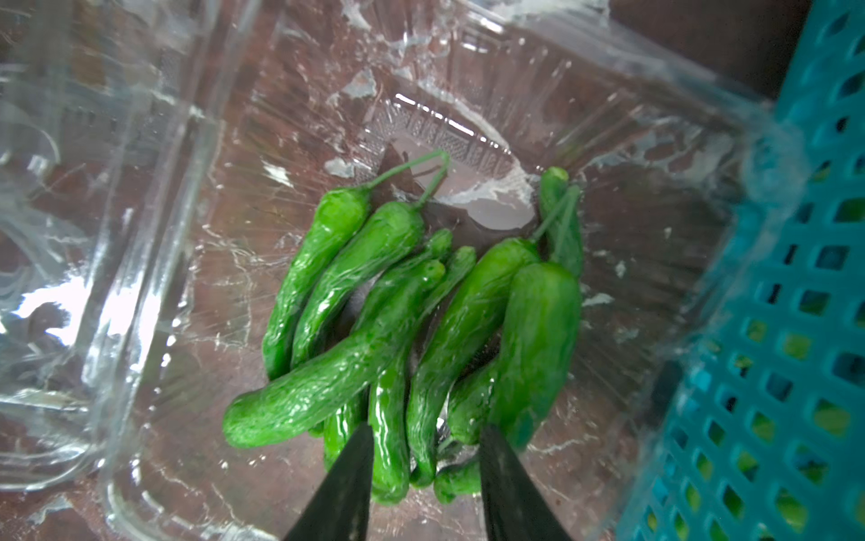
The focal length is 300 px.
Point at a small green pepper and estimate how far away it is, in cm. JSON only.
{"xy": [271, 414], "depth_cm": 10.8}
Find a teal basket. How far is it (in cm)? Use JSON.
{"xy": [755, 470], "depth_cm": 9.5}
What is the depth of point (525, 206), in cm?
12.3
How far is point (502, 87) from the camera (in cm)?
11.9
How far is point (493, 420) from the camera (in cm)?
9.7
